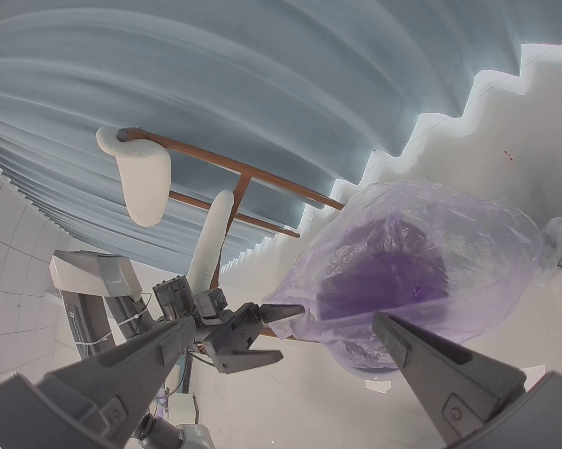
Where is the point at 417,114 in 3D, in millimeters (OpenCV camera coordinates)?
(406, -328, 452)

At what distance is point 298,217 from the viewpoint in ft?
3.001

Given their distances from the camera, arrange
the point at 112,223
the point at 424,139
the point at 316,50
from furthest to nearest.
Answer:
the point at 112,223 > the point at 424,139 > the point at 316,50

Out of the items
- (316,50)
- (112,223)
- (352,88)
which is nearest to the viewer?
(316,50)

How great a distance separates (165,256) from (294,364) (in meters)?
2.038

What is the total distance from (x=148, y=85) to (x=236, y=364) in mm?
644

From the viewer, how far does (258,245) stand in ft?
4.367

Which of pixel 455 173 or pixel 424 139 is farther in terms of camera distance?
pixel 424 139

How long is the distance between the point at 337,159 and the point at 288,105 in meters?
0.236

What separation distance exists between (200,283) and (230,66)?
20.83 inches

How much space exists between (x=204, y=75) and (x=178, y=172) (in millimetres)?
395

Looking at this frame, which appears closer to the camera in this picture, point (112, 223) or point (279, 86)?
point (279, 86)

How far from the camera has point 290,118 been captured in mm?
512

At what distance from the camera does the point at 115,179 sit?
78.7 centimetres

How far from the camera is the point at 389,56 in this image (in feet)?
1.027

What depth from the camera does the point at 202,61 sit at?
0.388 meters

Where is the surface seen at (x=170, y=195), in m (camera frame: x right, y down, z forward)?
(-0.440, -0.116, 0.706)

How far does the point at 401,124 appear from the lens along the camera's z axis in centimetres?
45.7

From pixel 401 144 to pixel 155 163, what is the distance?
2.374 feet

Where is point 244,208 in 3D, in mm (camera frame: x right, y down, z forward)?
(-162, -71, 857)

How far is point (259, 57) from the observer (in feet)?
1.113

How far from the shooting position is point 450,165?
0.380 metres
